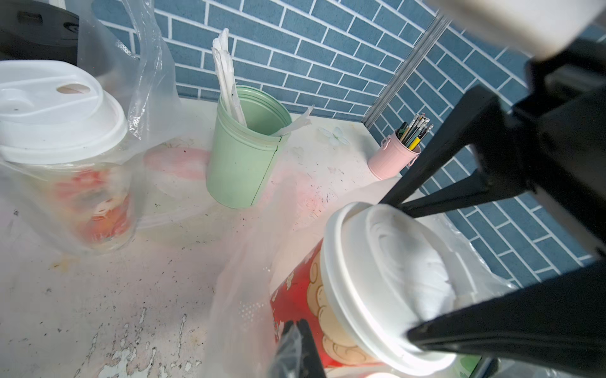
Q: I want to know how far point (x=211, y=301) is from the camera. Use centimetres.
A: about 28.8 centimetres
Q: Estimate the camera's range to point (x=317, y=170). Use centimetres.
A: about 54.5 centimetres
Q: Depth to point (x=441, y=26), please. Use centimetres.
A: about 64.5 centimetres
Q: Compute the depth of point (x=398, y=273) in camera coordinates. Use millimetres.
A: about 106 millimetres
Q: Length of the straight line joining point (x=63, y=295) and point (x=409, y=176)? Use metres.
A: about 0.356 metres
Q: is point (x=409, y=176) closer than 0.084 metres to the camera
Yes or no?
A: no
